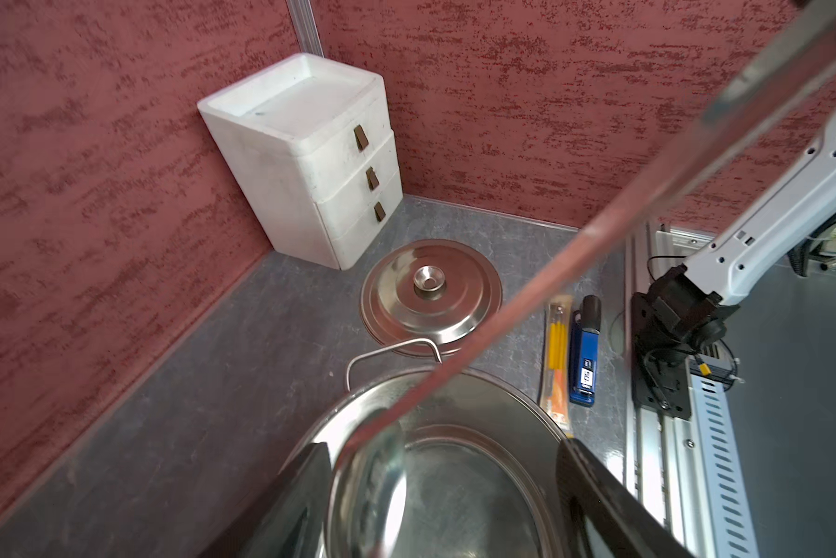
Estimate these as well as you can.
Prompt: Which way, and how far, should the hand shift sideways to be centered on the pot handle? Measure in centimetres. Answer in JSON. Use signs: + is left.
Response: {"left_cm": 4.3}

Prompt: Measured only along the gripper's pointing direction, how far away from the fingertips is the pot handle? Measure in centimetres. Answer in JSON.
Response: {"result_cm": 35.4}

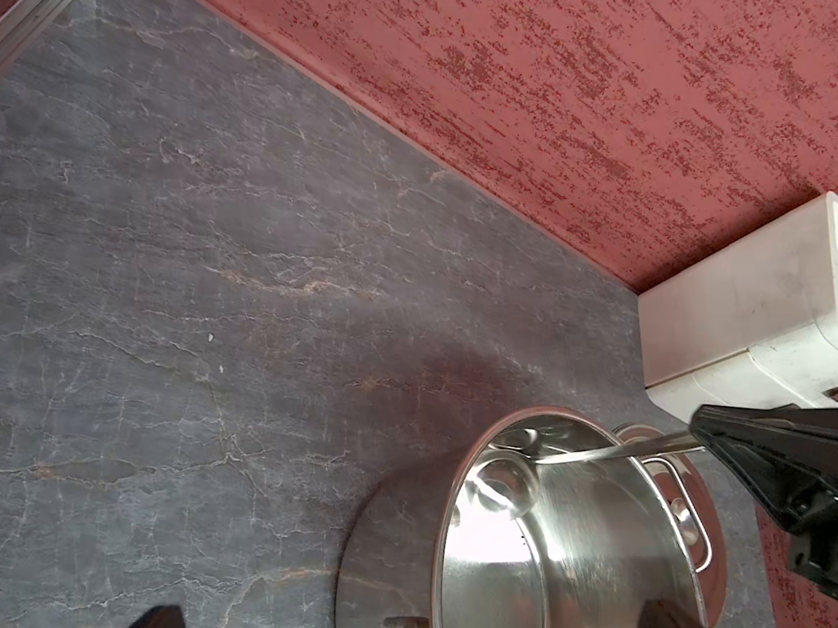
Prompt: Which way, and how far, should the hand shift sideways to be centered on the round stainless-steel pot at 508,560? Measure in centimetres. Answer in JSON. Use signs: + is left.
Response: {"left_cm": -10.2}

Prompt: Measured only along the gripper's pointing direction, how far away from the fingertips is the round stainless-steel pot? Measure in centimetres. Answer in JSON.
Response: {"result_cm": 29.2}

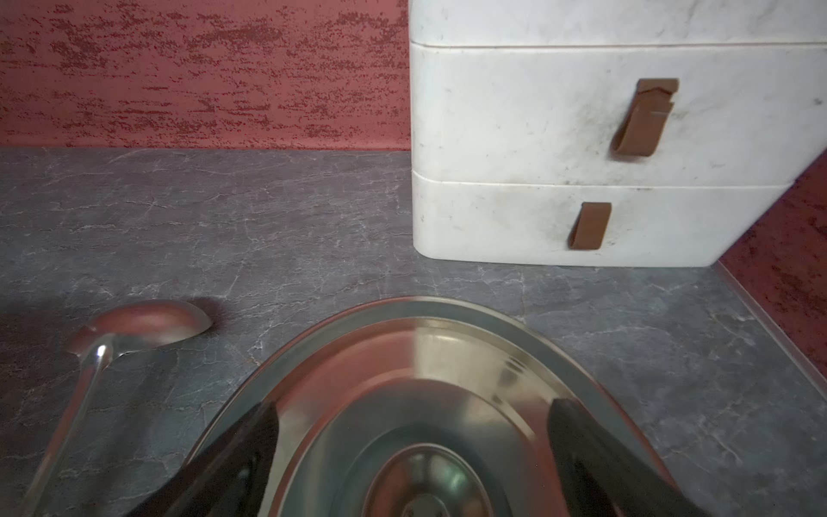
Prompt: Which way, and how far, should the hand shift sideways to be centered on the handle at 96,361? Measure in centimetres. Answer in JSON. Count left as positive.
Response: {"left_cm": 21.9}

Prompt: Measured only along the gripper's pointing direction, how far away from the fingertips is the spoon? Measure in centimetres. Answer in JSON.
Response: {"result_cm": 9.2}

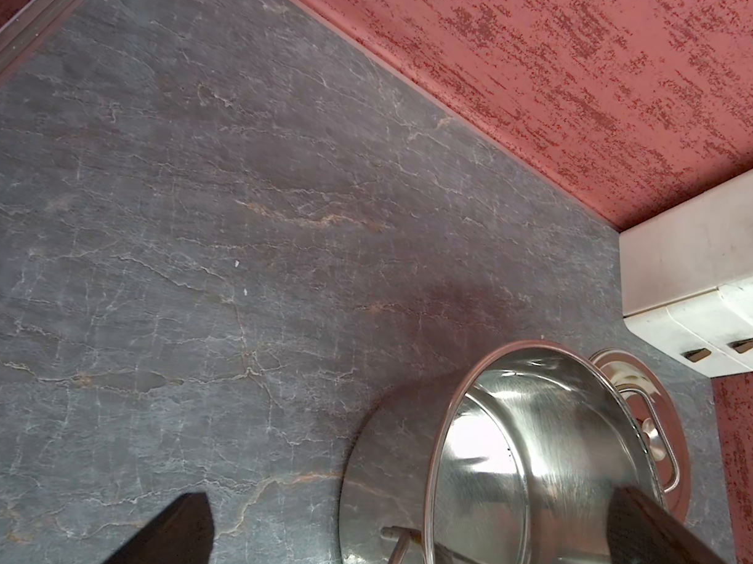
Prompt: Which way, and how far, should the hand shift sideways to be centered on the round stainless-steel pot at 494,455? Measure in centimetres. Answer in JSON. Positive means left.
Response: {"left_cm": -10.2}

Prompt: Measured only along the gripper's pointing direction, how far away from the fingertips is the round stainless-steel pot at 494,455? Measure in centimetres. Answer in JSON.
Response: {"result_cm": 28.9}

